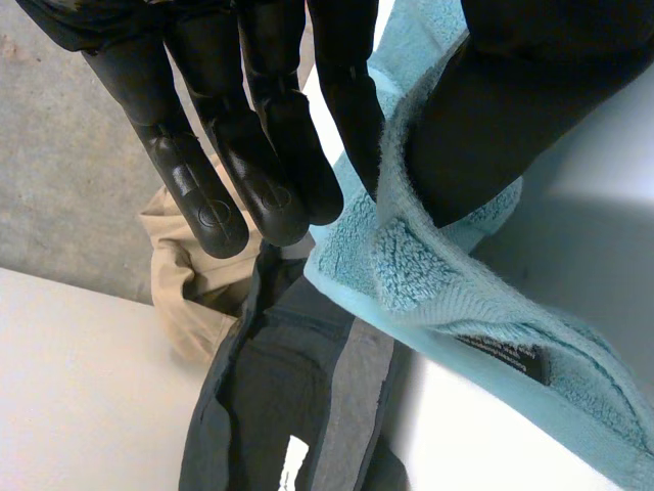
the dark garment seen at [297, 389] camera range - 26.7 cm.
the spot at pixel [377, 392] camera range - 21.8 cm.
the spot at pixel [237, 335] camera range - 33.8 cm.
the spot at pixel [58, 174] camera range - 62.6 cm.
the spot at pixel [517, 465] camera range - 17.8 cm.
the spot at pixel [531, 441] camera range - 17.7 cm.
